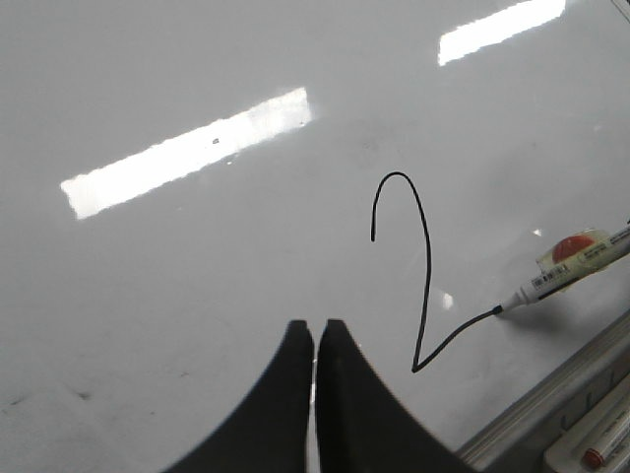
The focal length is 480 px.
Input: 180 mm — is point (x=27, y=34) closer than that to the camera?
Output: No.
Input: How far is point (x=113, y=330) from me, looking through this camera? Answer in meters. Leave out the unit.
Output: 0.268
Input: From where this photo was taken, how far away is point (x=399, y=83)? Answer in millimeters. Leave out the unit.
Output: 400
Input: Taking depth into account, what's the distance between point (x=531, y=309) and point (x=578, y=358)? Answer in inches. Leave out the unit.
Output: 1.8
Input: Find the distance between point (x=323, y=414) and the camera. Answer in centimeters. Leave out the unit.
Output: 9.2
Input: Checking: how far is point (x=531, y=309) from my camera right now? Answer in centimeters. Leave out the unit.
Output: 34.9
